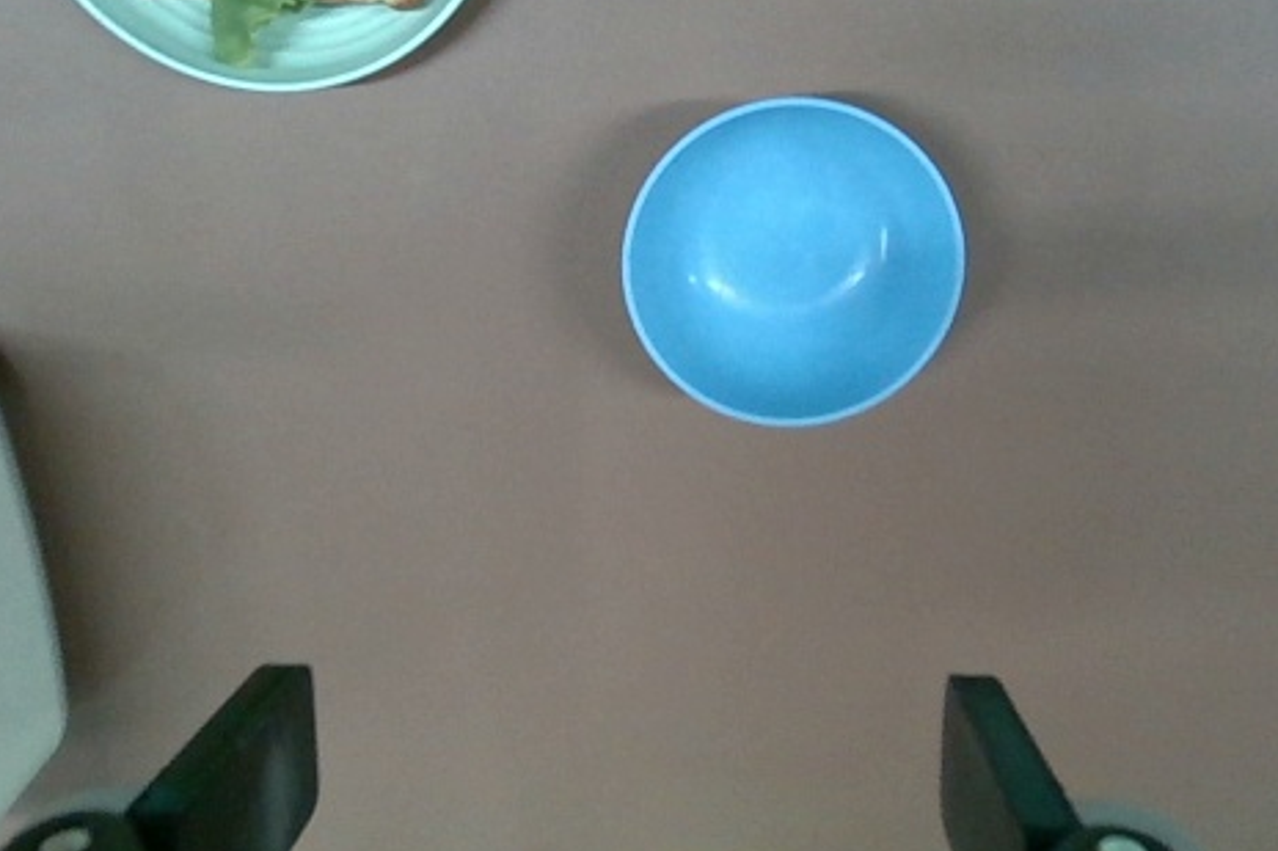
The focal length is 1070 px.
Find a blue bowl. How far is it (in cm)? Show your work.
Location: (794, 260)
Endpoints: (639, 339), (945, 186)
Size in pixels = sqrt((945 - 639)**2 + (339 - 186)**2) = 342 px
True size ~ 13.7 cm
Depth = focal length * true size / size in pixels = 1070 * 13.7 / 342 = 42.9 cm
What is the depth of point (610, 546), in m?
0.53
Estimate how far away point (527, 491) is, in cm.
51.8
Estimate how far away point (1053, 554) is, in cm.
52.7
